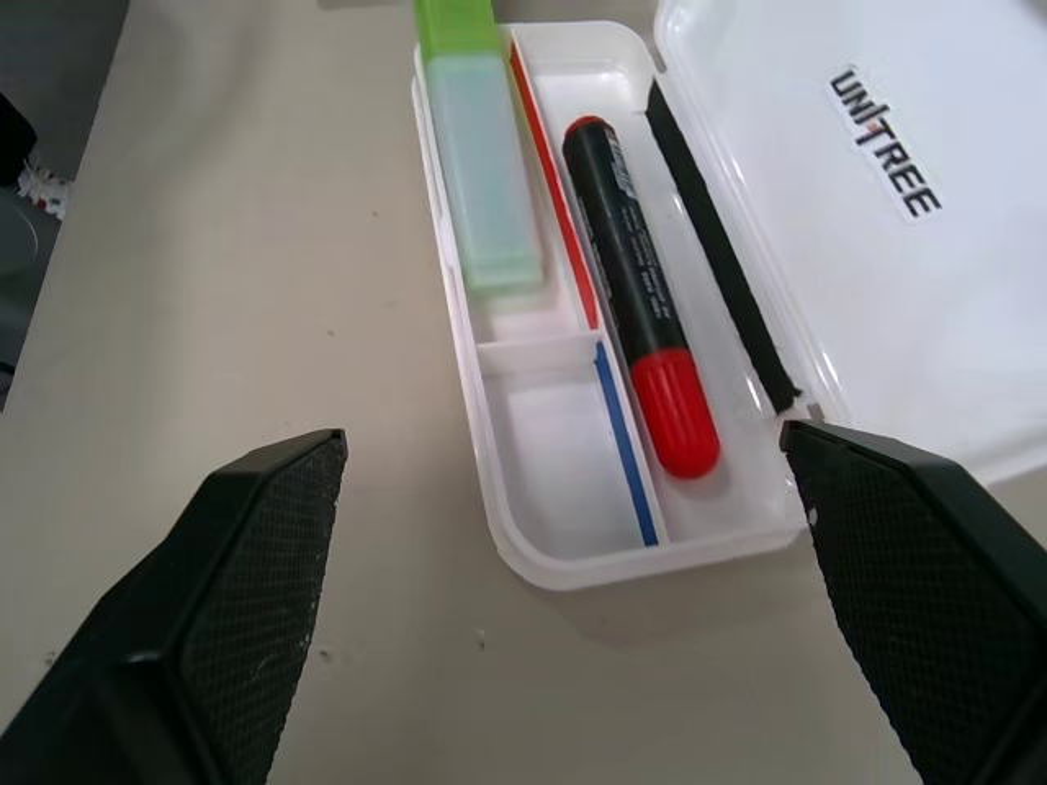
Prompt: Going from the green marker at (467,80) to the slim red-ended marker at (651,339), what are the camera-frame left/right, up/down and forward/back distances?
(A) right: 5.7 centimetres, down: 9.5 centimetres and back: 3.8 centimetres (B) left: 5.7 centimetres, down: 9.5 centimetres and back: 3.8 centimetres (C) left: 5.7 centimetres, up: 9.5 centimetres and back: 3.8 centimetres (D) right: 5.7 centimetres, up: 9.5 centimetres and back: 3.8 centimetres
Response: (A)

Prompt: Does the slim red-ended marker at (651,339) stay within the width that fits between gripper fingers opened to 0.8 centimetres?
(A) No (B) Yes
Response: (A)

